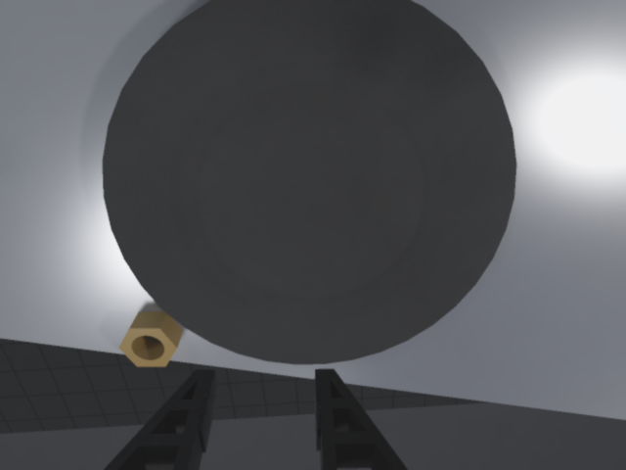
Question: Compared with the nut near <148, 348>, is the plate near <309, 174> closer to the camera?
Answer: yep

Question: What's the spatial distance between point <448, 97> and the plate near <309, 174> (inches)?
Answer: 3.2 inches

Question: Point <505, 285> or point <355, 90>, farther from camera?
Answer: point <505, 285>

